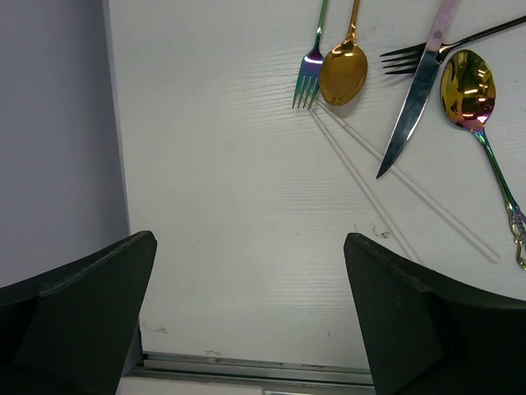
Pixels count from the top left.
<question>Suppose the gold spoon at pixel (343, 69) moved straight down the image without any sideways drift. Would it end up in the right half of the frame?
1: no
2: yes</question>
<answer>2</answer>
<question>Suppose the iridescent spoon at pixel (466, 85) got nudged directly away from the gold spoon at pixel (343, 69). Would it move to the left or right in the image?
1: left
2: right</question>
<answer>2</answer>
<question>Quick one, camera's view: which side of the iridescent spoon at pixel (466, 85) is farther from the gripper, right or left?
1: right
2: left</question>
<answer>1</answer>
